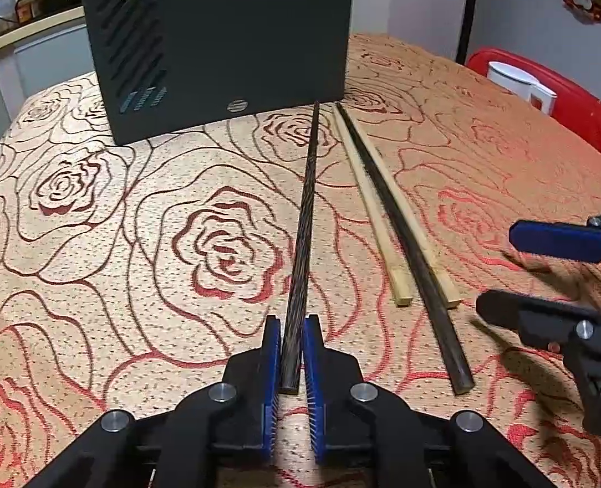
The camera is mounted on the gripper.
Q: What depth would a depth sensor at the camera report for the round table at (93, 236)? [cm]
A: 16.5 centimeters
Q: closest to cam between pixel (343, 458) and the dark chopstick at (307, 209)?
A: pixel (343, 458)
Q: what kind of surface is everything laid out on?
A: it's a table covered with a shiny gold and red cloth with a rose pattern.
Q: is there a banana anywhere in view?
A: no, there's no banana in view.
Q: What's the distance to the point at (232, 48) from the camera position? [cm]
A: 22.3 centimeters
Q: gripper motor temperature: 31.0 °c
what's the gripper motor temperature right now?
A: the gripper motor is at 31.0 °c.
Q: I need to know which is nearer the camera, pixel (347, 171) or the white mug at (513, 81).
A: pixel (347, 171)
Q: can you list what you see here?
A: i can see dark and light chopsticks, a black box-like object, a white mug, something red behind it, and gripper fingers over a patterned cloth.
